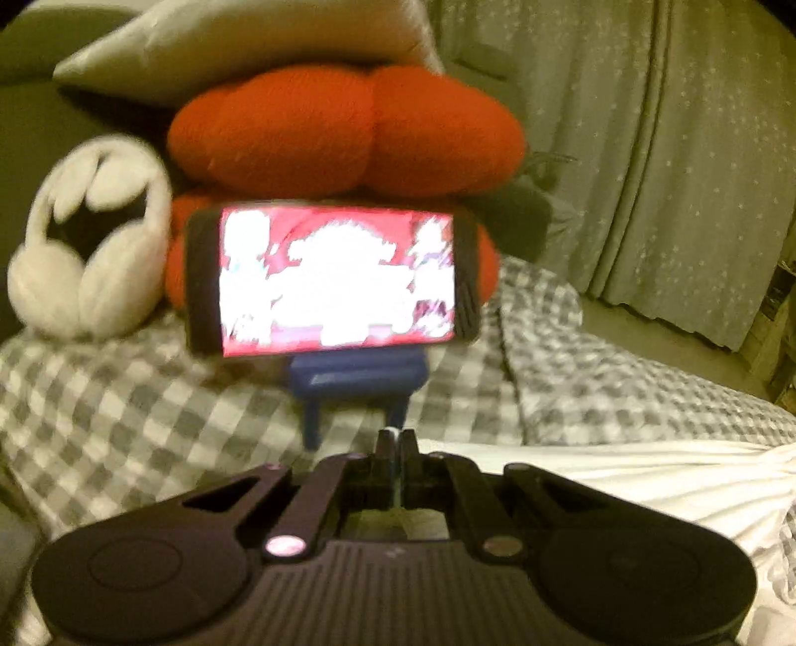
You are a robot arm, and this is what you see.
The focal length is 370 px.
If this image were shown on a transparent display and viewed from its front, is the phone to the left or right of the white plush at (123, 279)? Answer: right
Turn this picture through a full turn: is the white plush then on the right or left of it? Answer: left
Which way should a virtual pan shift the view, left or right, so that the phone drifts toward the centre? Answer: left
